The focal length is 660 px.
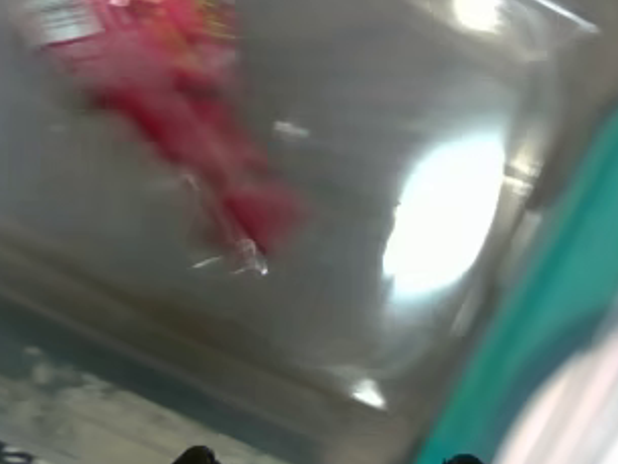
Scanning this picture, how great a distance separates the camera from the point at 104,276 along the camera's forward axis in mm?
241

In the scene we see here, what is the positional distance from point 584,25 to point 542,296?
0.096 m

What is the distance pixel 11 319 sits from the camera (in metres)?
0.244

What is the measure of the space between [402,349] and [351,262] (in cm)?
3.7

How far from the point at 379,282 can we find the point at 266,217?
47 millimetres

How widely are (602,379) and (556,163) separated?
79 millimetres

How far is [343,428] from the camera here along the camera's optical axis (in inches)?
9.55

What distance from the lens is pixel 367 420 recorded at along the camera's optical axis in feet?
0.794

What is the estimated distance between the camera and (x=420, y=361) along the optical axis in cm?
23.9

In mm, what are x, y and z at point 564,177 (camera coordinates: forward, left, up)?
(231, -91, 19)

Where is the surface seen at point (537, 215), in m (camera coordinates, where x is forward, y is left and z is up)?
(0.232, -0.082, 0.006)

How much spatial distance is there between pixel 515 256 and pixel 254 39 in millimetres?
120

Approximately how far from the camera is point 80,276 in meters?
0.241

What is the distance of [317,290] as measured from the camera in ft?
0.783

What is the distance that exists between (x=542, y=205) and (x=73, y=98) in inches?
6.70

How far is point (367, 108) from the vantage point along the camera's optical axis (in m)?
0.234

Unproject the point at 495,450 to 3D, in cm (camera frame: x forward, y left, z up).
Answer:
(23.6, -6.8, -8.0)

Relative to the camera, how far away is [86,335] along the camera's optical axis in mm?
243
